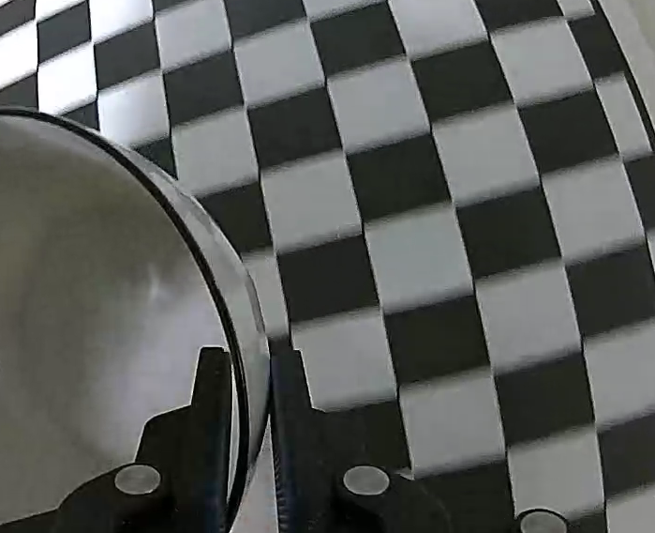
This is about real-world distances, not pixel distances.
Query: Can you estimate how far pixel (243, 54) is from pixel (148, 408)? Round it. Tell me briefly.
Result: They're about 20 cm apart.
Query: What's the distance from my viewpoint to pixel (547, 493)? Round it. Tell me briefly.
Result: The camera is 23 cm from pixel (547, 493).
Query: Compute the depth of pixel (148, 408) in camera coordinates. Round it. Tell me briefly.
Result: Pixel (148, 408) sits about 15 cm away.
Query: Give the depth of pixel (218, 146) relative to the camera. Round it. Tell me briefly.
Result: Close to 28 cm.
Query: Checking: how far is pixel (439, 28) from my camera right now? Round it. Tell me briefly.
Result: Depth: 27 cm.
